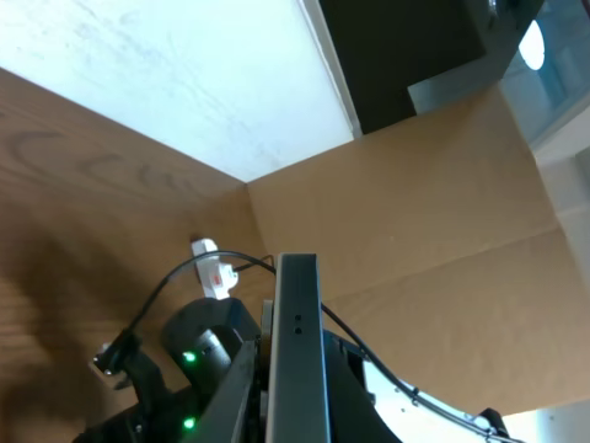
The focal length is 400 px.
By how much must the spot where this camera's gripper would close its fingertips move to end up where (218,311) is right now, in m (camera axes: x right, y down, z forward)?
(-0.062, 0.038, 0.224)

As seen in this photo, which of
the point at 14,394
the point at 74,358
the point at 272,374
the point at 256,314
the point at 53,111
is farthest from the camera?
the point at 256,314

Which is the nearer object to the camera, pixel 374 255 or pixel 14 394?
pixel 14 394

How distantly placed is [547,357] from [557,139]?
1.697m

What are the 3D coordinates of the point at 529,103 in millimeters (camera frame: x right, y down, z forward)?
(1541, -772, 2578)

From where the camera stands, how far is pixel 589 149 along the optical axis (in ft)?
10.019

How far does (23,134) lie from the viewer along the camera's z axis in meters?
0.478

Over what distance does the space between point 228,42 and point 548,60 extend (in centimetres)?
304.5

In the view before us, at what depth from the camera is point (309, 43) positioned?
2.051ft

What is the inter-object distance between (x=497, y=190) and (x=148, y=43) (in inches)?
34.17

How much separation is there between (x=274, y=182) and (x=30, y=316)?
2.781 ft

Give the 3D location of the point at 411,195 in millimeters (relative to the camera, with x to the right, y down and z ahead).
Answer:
(313, -71, 1069)

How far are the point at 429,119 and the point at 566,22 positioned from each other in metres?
2.472

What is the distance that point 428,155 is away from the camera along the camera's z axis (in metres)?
1.068

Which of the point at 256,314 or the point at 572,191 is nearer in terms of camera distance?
the point at 256,314

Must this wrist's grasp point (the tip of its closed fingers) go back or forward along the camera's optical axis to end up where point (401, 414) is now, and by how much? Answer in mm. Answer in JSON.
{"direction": "forward", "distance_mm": 248}

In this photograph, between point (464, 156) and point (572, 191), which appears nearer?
point (464, 156)

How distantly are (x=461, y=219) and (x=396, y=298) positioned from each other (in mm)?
264

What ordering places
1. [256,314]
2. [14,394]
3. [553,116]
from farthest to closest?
1. [553,116]
2. [256,314]
3. [14,394]

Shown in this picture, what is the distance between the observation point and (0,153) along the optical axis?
1.438 feet

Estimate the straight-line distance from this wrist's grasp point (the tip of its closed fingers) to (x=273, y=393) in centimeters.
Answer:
2.9

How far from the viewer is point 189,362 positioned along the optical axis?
30.3cm

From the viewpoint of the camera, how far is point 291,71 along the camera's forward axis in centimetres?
68.8

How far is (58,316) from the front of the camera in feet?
1.435

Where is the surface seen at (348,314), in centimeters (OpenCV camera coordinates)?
(14.5, 25.0, 107.5)

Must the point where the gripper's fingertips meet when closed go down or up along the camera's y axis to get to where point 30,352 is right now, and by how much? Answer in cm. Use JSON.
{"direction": "down", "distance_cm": 9.4}

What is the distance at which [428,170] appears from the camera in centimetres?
106.3
